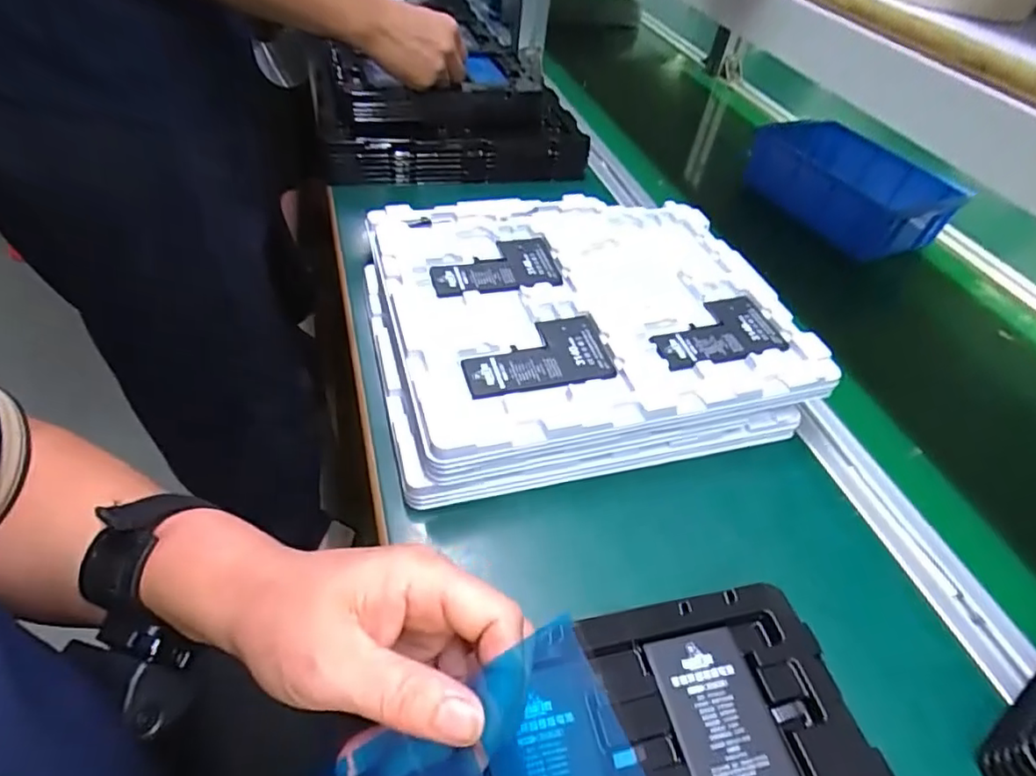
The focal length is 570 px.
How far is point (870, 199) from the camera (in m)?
0.613
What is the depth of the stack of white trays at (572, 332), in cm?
45.3
